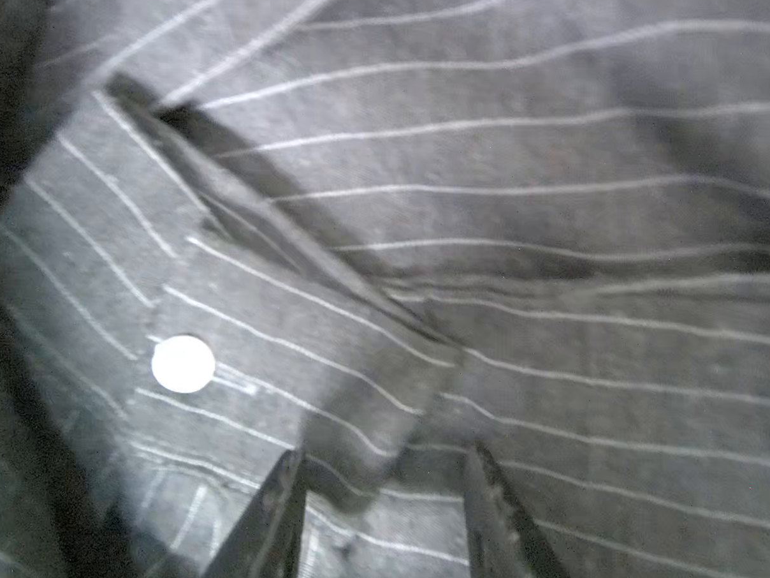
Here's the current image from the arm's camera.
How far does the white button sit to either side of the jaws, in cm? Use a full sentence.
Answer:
Centering the tool tip on the white button calls for a sideways translation of 4.8 centimetres to the left.
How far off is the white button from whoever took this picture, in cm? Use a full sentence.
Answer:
Measured from the camera, the white button is 10.5 centimetres away.
